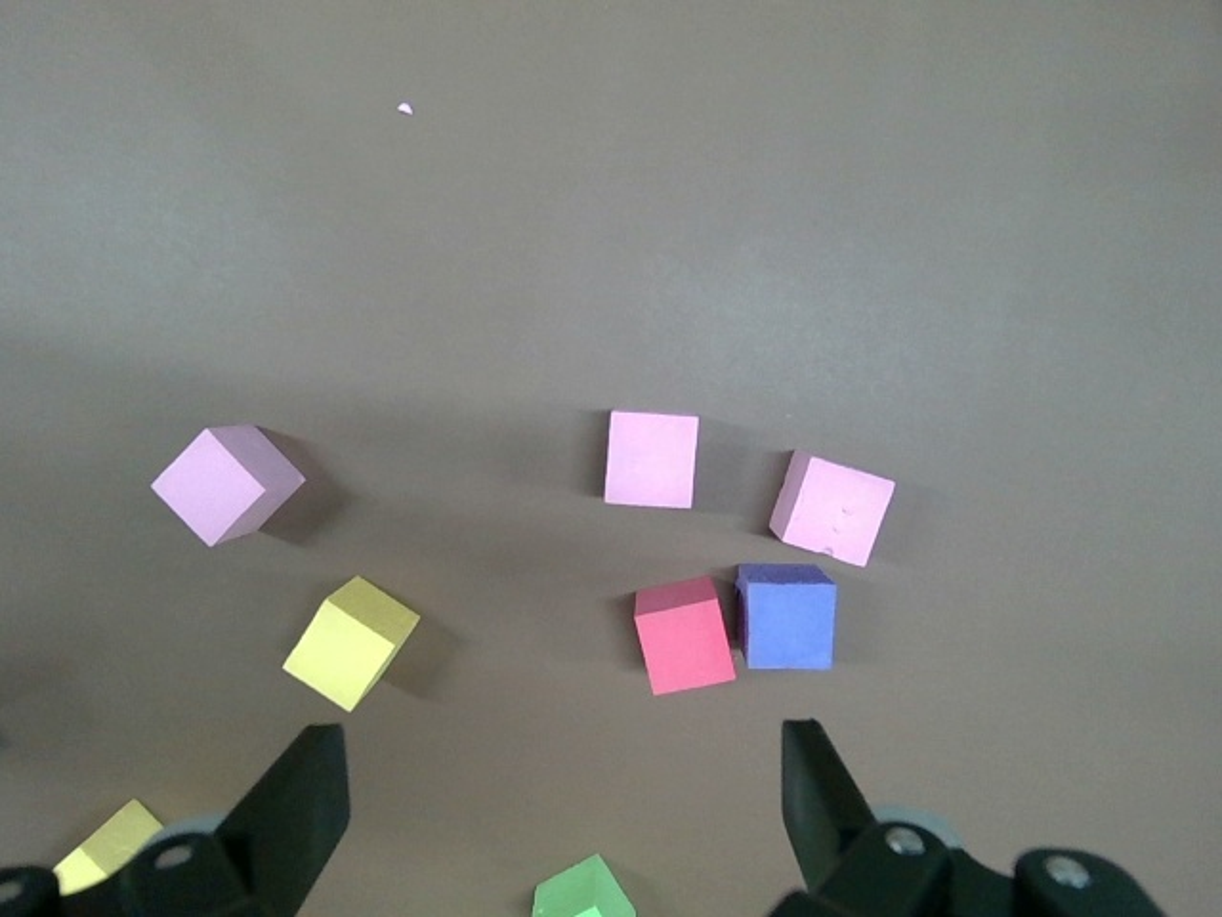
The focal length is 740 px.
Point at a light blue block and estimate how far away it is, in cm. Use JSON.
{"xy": [787, 597], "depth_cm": 50.6}
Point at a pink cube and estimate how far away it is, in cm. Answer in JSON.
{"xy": [680, 629], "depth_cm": 51.1}
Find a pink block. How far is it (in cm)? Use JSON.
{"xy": [231, 478], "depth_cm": 50.6}
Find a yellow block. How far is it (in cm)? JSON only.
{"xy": [358, 629], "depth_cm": 51.9}
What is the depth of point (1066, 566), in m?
0.549
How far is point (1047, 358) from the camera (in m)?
0.532
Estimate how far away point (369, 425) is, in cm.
56.3
